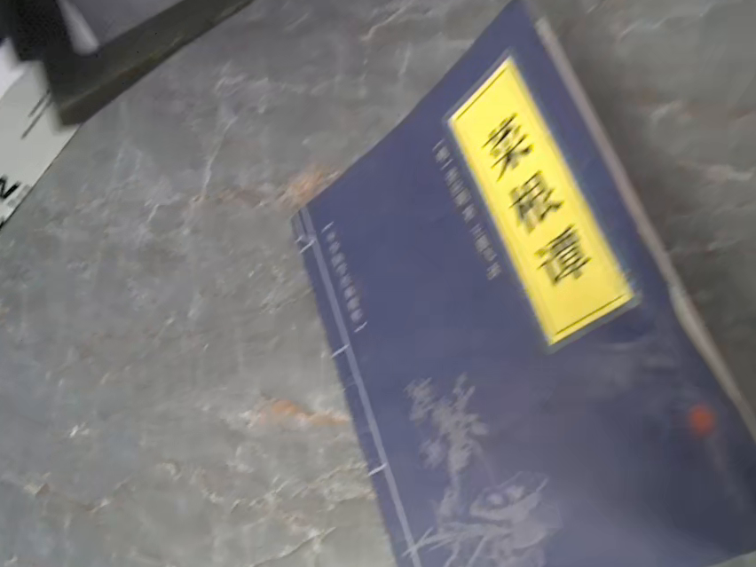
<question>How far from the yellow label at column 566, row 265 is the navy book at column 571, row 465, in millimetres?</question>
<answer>~65 millimetres</answer>
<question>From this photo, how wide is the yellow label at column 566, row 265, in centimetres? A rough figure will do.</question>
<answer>~3 centimetres</answer>
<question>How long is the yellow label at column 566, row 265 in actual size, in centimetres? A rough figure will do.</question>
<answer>~9 centimetres</answer>
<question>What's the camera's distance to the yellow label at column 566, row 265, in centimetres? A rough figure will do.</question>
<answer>~21 centimetres</answer>
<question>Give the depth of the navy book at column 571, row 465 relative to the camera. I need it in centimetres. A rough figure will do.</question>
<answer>~21 centimetres</answer>
